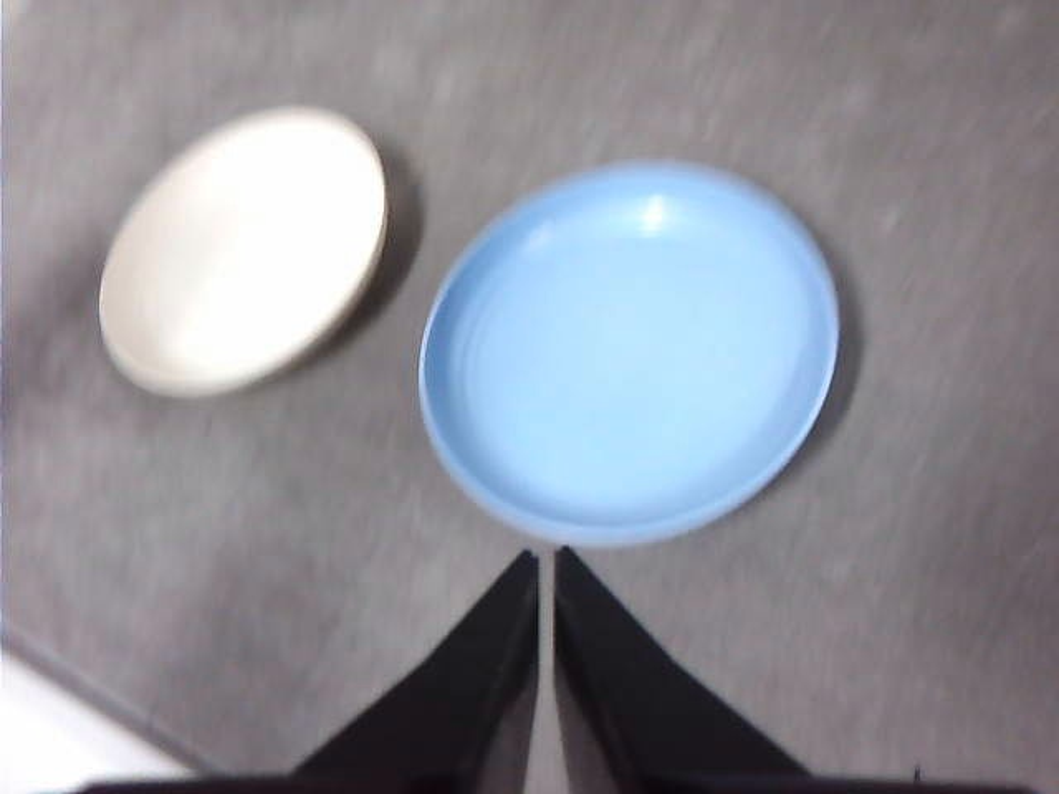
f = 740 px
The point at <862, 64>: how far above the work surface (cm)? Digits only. 0.0
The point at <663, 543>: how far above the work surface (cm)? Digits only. 0.0
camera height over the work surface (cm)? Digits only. 33.3
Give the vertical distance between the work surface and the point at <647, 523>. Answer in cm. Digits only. 1.5
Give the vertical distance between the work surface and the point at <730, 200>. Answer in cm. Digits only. 1.7
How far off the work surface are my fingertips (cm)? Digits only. 21.3
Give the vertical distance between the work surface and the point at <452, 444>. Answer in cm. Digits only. 1.8
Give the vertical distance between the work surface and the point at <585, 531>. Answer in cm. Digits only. 1.9
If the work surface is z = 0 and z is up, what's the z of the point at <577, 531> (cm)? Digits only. 1.9
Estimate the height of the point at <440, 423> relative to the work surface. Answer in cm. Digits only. 2.0
